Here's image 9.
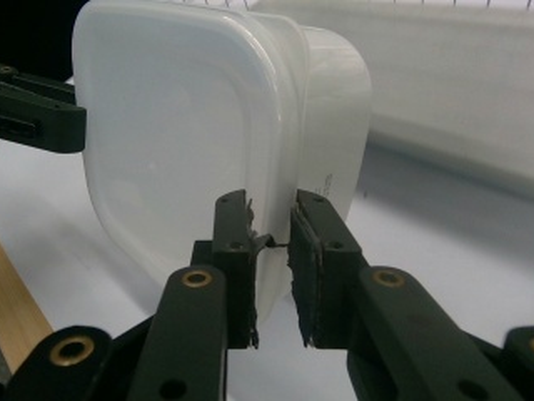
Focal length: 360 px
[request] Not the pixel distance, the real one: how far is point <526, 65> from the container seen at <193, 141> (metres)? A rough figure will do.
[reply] 0.24 meters
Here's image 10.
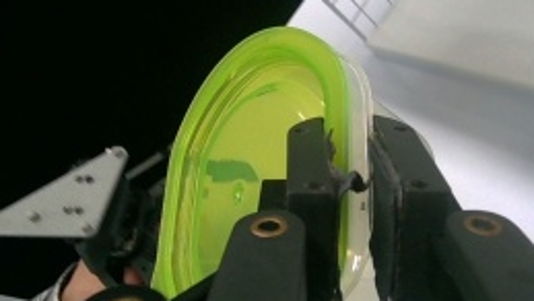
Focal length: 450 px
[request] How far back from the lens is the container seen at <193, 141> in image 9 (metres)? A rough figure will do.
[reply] 0.14 meters
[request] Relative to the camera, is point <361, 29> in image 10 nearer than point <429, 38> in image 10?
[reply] no
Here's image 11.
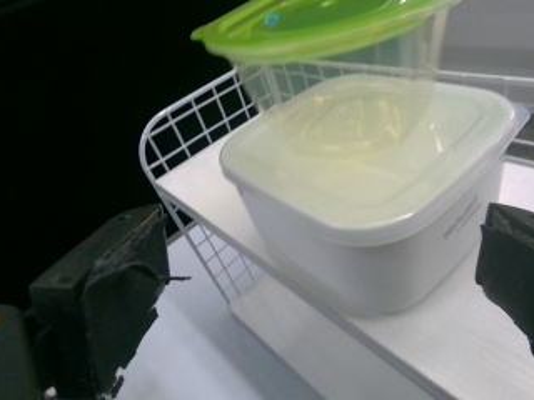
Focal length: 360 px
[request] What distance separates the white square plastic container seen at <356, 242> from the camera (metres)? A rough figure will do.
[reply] 0.13 meters
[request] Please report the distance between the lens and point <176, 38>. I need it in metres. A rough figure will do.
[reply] 1.10 meters
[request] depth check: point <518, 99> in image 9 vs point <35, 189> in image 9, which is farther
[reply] point <35, 189> in image 9
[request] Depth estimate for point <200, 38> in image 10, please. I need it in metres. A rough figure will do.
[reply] 1.15 meters
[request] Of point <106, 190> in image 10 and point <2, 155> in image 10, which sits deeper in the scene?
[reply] point <2, 155> in image 10
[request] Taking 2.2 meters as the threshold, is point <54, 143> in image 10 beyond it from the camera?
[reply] no
